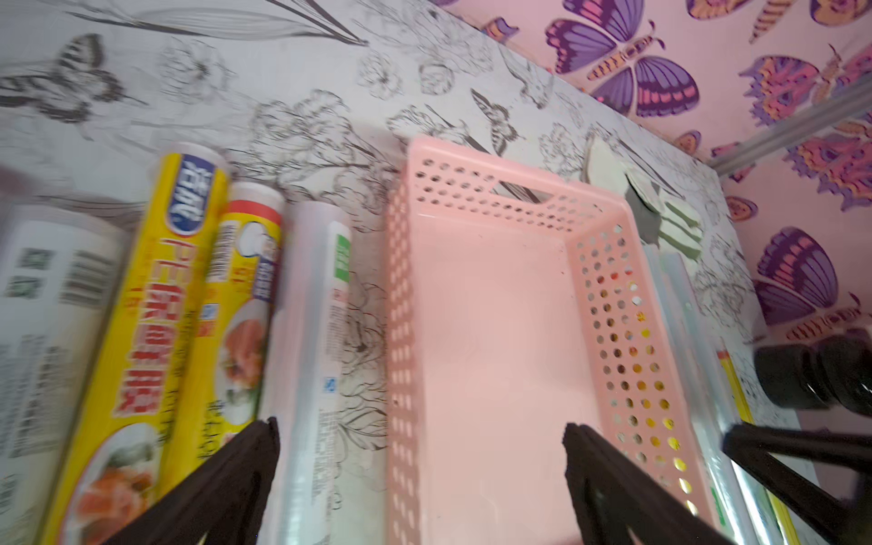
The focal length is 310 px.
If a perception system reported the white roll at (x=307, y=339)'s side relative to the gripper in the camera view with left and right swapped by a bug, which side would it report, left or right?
Right.
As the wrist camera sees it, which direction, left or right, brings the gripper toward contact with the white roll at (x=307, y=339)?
Left.
